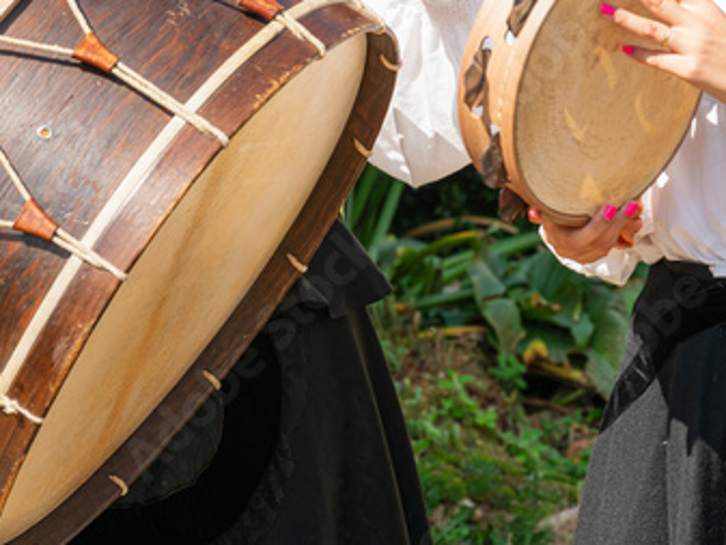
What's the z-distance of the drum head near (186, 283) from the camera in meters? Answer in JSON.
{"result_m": 1.76}
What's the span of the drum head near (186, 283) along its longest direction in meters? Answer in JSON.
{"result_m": 0.57}
